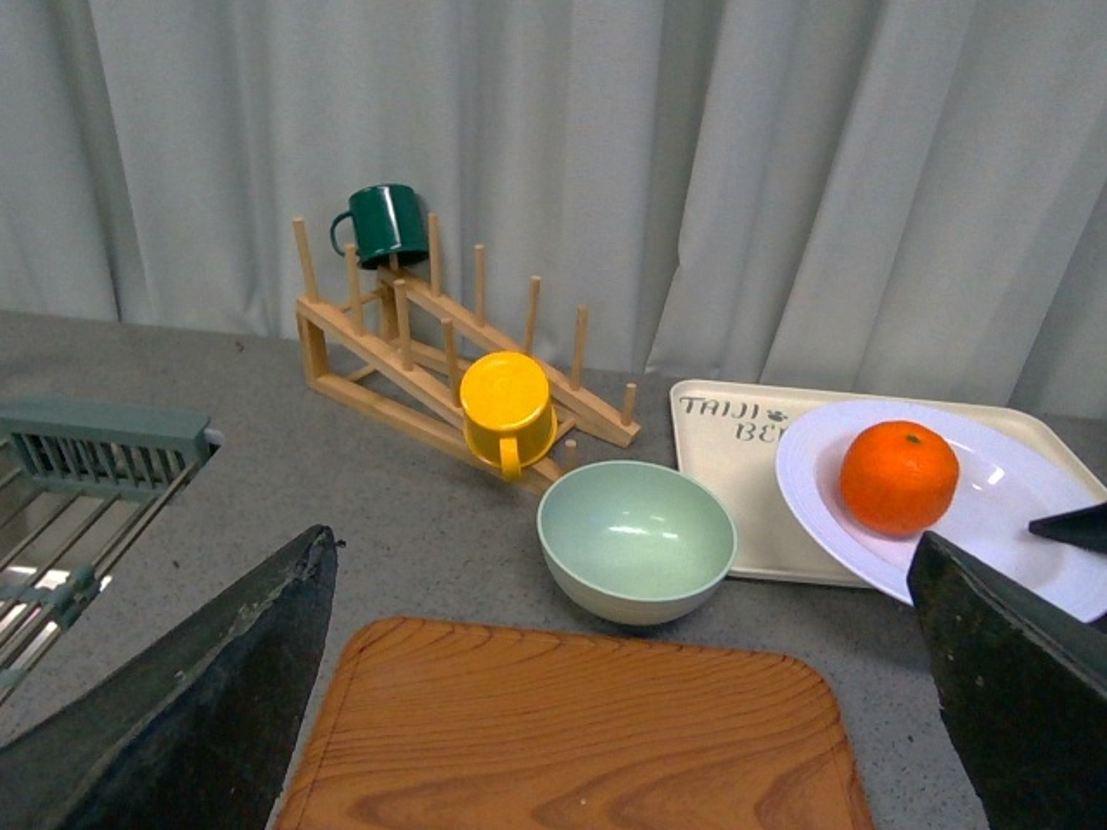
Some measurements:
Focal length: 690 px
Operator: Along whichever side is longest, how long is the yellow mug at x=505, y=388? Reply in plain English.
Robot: Physically, the yellow mug at x=505, y=388 is about 9.8 cm in length.
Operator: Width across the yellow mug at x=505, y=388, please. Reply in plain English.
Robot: The span of the yellow mug at x=505, y=388 from edge to edge is 6.8 cm.
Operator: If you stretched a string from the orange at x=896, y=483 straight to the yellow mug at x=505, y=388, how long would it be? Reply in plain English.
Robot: distance from the orange at x=896, y=483 to the yellow mug at x=505, y=388 is roughly 28.9 cm
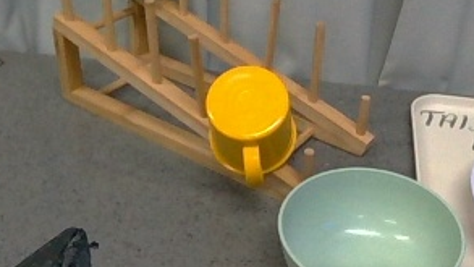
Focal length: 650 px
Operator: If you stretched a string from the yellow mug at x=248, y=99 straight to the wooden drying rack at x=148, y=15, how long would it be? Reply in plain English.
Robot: distance from the yellow mug at x=248, y=99 to the wooden drying rack at x=148, y=15 is roughly 22.0 cm
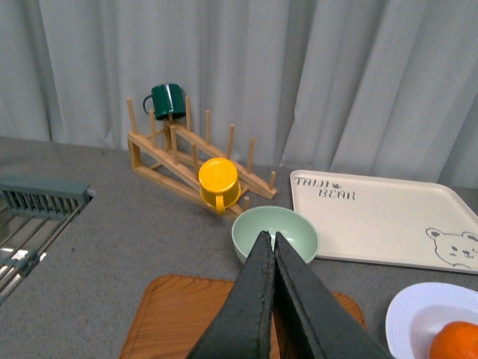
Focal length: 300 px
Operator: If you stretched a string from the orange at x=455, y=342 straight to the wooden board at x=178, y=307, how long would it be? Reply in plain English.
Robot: distance from the orange at x=455, y=342 to the wooden board at x=178, y=307 is roughly 33.4 cm
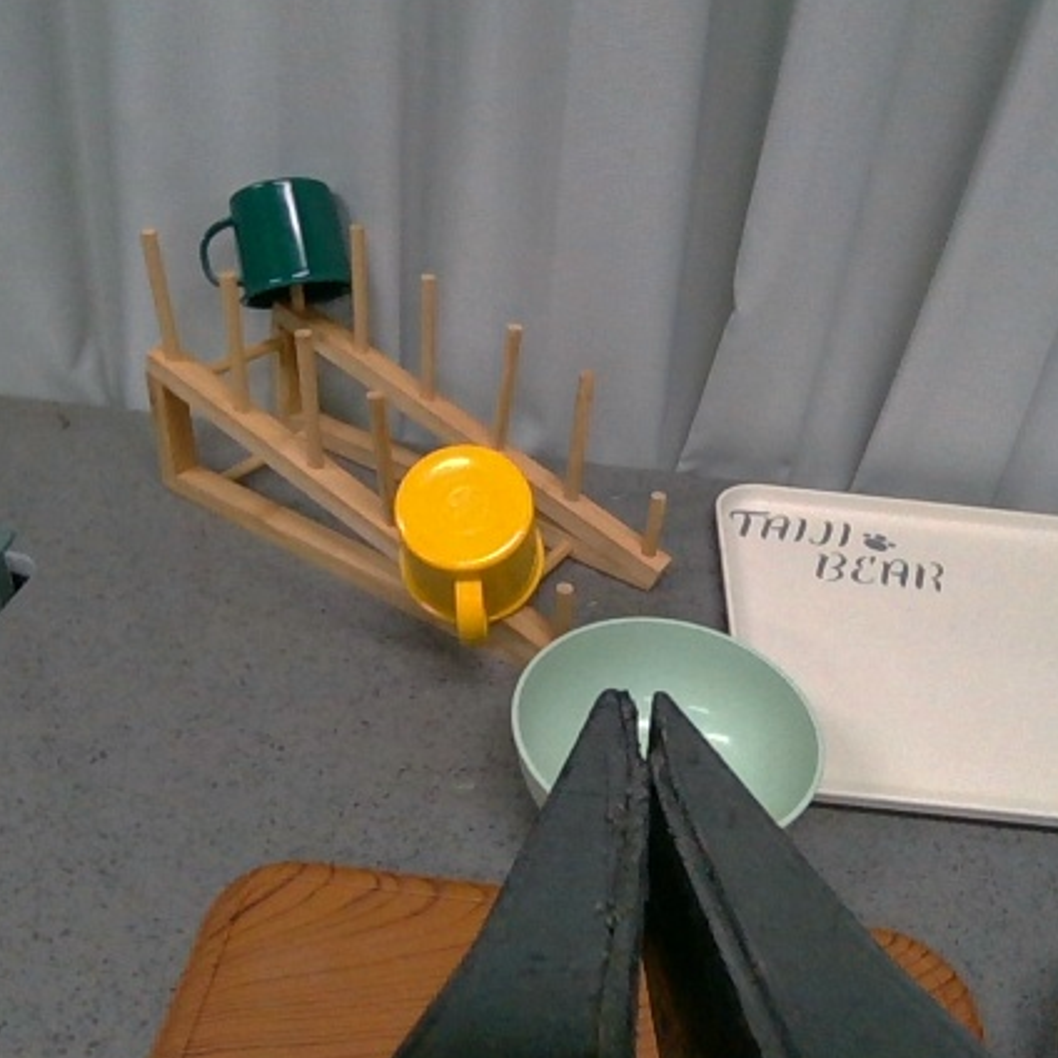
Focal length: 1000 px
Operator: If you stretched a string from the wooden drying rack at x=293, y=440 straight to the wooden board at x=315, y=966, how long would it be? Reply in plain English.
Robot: distance from the wooden drying rack at x=293, y=440 to the wooden board at x=315, y=966 is roughly 30.4 cm
